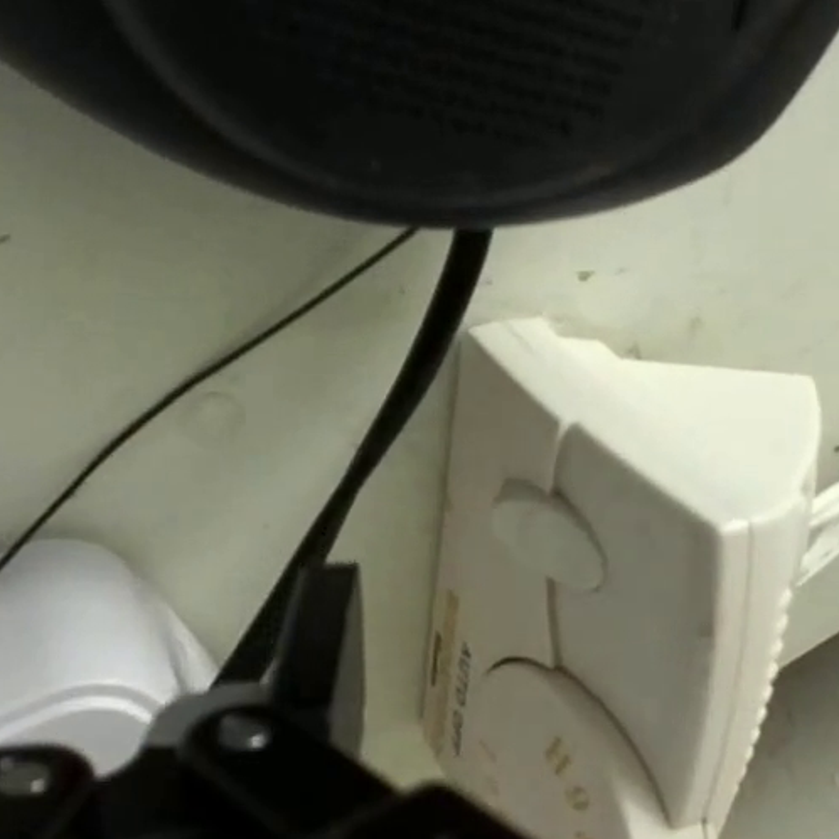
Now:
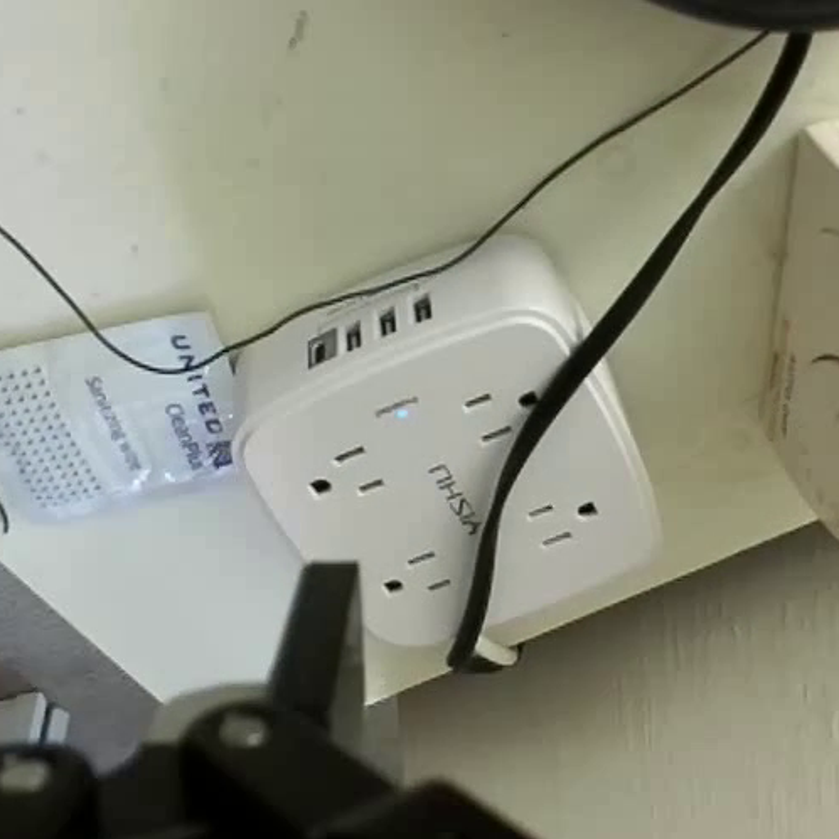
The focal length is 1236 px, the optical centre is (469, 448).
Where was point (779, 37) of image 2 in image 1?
[444, 232]
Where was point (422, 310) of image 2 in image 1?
out of view
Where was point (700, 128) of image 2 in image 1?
[337, 360]
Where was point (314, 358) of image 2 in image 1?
out of view
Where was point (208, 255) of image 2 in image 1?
out of view
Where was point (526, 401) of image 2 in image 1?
hidden
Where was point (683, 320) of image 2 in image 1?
hidden
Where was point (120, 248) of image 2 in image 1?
out of view
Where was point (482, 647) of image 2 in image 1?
out of view
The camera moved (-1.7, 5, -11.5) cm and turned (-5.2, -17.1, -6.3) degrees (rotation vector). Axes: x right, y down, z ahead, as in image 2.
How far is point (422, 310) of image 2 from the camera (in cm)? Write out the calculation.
In image 1: out of view, so can't triangulate
Estimated depth: about 32.9 cm
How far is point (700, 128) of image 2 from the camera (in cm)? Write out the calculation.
In image 1: (337, 360)
Lens distortion: small
Without the rotation = (337, 360) rotated by (5.2, 17.1, 6.3) degrees = (727, 250)
Parallax in y = 250 - 128 = 122 px
Pixels from centre = 250 - 448 = -198 px
Depth = (focal length * move down - pixels from centre * move ahead) / parallax = (1236 * 5 - (-198) * (-11.5)) / 122 = (6180 - 2277) / 122 = 3903 / 122 = 32.0 cm
